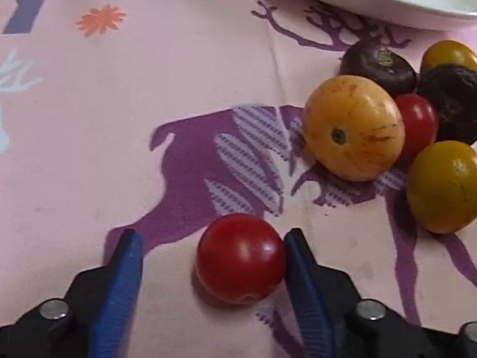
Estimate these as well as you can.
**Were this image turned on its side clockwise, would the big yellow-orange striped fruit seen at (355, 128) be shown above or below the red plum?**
below

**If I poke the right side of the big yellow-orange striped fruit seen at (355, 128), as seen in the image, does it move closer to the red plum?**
yes

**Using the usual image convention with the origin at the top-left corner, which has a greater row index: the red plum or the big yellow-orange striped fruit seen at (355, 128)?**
the red plum

